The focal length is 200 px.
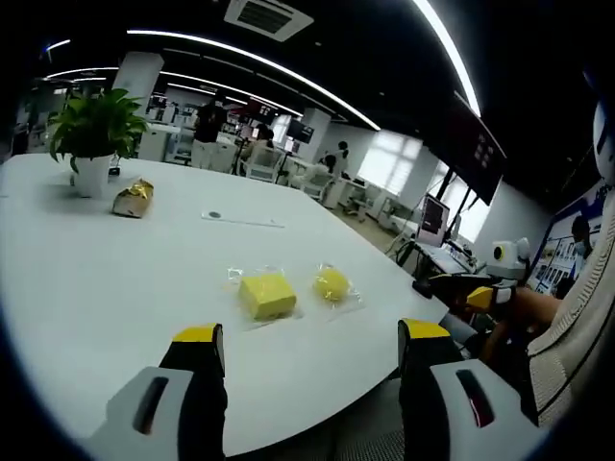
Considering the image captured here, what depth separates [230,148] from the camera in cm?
285.4

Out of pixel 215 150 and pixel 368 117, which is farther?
pixel 368 117

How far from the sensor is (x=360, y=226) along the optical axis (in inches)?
172.69

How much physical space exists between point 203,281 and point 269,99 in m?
6.672

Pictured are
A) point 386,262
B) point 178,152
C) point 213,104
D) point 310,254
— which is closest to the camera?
point 310,254

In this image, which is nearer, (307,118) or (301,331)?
(301,331)

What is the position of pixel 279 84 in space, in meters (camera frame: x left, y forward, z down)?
(0.930, 4.703, -4.187)

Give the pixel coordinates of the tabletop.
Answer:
(87, 279)

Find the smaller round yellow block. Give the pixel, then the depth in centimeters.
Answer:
(331, 283), 44.4 centimeters

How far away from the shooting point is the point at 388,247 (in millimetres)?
3807

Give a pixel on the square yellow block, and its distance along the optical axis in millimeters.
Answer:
(266, 295), 327 millimeters

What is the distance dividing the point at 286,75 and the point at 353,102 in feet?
6.130

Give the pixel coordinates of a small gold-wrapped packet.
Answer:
(134, 196)

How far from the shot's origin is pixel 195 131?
231.1 cm

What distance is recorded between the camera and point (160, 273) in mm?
297

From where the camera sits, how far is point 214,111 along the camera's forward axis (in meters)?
2.195

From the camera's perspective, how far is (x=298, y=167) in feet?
12.798

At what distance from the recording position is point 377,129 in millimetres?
5331

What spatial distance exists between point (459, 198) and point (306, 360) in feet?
16.359

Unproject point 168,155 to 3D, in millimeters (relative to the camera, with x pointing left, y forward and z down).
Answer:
(2180, 2388, -1156)

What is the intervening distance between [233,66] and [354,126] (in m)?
4.221

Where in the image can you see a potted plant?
(93,135)
